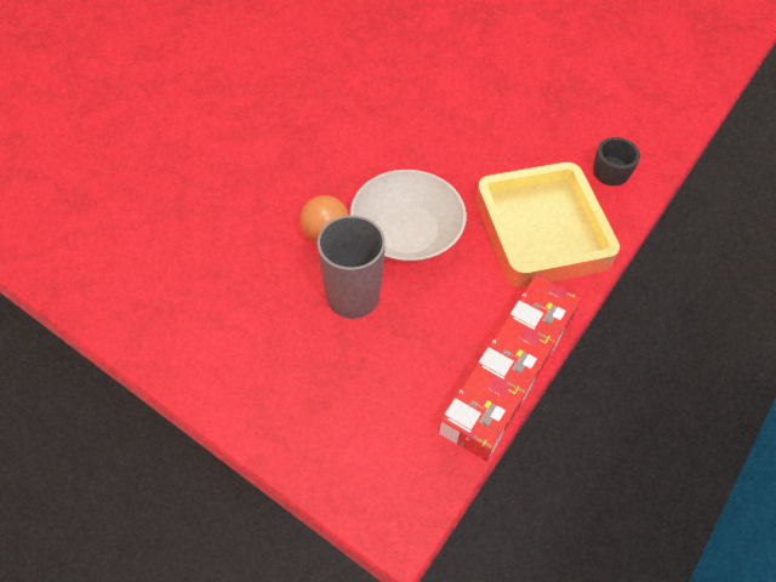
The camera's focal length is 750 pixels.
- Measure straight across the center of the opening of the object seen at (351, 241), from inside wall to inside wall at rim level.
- 4.8 centimetres
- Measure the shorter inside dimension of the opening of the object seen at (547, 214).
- 8.2 centimetres
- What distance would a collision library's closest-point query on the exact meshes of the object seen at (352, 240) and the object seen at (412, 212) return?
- 0.9 centimetres
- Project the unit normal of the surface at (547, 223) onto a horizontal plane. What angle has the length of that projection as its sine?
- 0 deg
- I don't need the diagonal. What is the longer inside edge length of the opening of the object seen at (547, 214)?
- 9.3 centimetres
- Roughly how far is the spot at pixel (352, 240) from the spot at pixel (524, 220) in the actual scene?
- 16.7 centimetres
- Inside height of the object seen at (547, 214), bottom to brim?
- 1.4 centimetres
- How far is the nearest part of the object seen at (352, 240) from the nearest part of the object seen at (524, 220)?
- 10.8 centimetres
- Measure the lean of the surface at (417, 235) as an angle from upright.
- 90 deg
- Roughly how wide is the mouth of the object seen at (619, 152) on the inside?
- 3.2 centimetres
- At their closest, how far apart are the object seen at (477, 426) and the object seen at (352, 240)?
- 9.9 centimetres
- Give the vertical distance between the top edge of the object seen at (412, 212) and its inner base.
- 2.2 centimetres
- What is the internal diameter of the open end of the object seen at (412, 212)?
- 9.6 centimetres
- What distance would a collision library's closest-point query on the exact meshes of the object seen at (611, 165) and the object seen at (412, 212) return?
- 14.0 centimetres
